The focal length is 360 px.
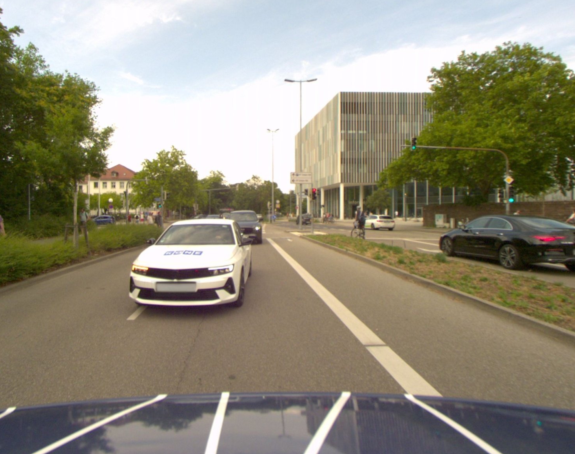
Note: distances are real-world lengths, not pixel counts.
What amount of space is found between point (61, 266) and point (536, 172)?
39.6 metres

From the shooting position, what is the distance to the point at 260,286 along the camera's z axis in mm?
8011

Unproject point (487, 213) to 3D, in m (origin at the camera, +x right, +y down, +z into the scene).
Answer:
(16.35, -1.23, 33.70)

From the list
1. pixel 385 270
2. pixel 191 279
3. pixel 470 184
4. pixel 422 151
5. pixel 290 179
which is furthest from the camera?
pixel 470 184

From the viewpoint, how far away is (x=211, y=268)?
18.2 ft

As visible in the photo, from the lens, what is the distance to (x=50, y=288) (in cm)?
736

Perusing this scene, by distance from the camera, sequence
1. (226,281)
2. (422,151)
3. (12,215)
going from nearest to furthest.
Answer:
(226,281), (12,215), (422,151)

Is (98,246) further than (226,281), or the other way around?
(98,246)

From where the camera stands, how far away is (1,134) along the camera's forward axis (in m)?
14.4

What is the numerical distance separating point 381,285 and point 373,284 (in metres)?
0.32

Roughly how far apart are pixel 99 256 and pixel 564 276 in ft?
45.1

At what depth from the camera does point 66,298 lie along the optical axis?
21.7 ft

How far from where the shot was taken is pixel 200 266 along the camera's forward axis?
5297mm

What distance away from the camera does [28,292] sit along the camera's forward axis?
6.94m

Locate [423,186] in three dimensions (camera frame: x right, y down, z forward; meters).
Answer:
(27.35, -8.62, 81.10)

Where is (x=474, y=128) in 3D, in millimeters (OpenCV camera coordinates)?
(13239, -7263, 28751)

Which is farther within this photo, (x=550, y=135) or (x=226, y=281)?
(x=550, y=135)

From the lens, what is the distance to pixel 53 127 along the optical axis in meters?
9.93

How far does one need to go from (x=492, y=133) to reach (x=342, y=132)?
54517 millimetres

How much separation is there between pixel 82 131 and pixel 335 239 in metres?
12.8

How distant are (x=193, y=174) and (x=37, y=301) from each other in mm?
51155

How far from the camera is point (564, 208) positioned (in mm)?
27505
